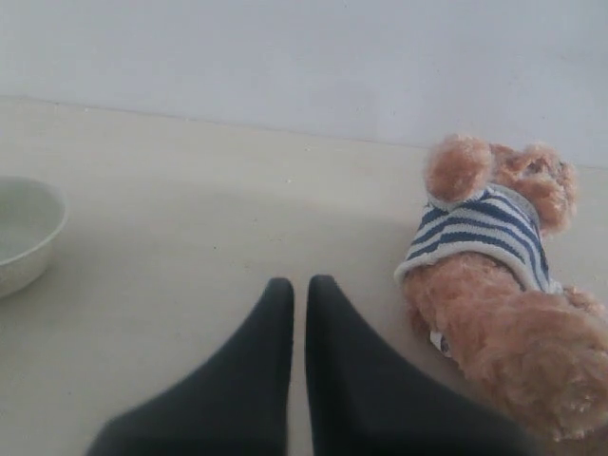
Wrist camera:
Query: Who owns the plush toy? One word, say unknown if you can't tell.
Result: Unknown
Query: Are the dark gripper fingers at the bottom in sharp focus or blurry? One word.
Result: Blurry
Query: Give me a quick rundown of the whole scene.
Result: A fluffy pinkish-brown plush toy in a blue and white striped top lies on the right of a pale, plain surface. Part of a pale bowl shows at the left edge, and two dark gripper fingers reach in from the bottom. There's a plain light wall behind.
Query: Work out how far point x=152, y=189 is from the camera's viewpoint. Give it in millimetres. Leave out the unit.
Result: 505
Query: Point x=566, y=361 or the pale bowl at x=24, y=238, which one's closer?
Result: point x=566, y=361
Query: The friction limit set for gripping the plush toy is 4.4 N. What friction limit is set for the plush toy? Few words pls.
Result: 4.4 N
